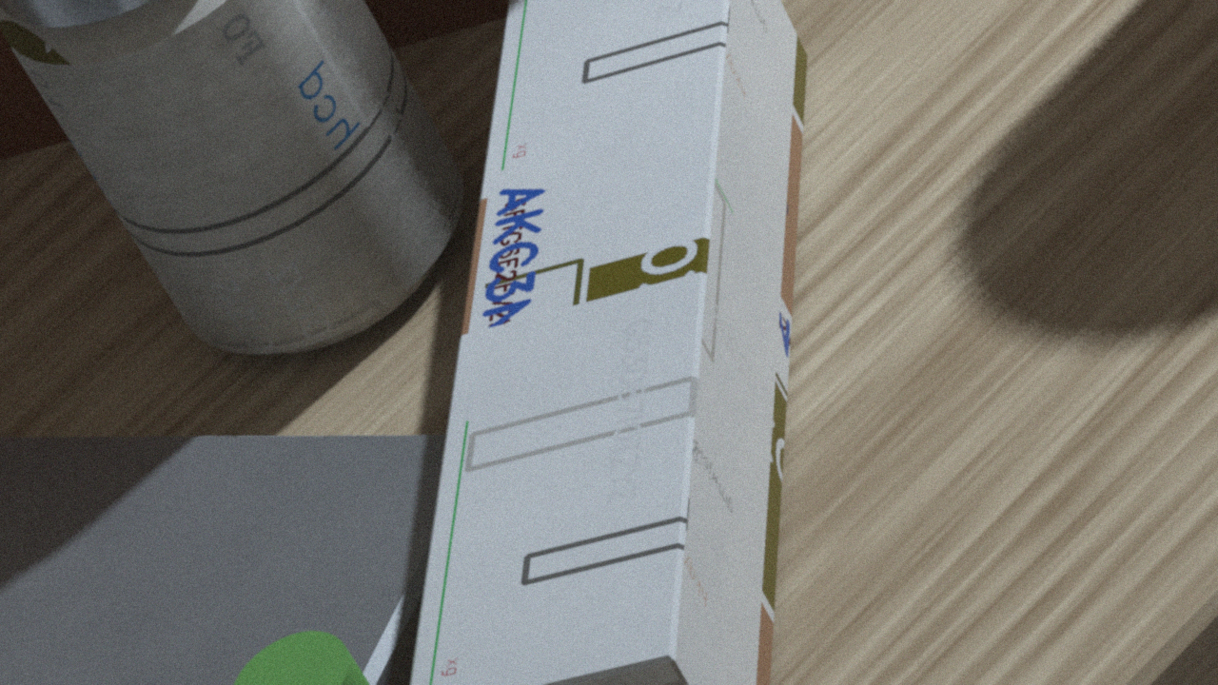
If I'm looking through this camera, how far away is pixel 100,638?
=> 0.758 metres.
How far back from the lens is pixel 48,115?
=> 0.900 metres from the camera.
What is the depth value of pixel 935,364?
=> It's 0.740 metres away.
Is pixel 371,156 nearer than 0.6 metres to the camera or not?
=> No.
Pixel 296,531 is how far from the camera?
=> Roughly 0.758 metres from the viewpoint.
